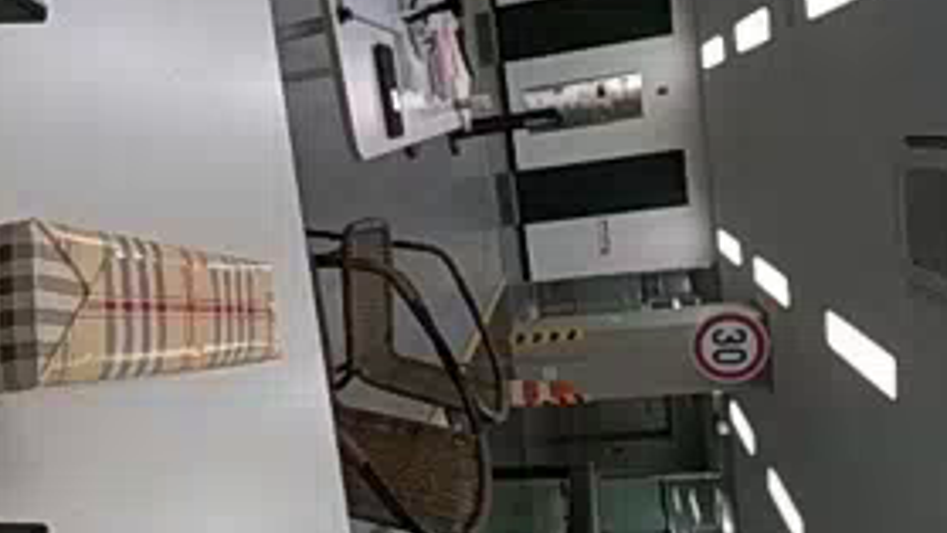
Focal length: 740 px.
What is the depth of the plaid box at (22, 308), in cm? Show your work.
Physical size ≈ 3.1 cm
Endpoints: (12, 221), (32, 389)
Size in pixels = √((32 − 12)² + (389 − 221)²) = 169 px
Depth = focal length × physical size / size in pixels = 740 × 3.1 / 169 = 13.6 cm
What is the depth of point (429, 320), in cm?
167.9
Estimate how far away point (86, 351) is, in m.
0.14
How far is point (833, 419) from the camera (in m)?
5.53
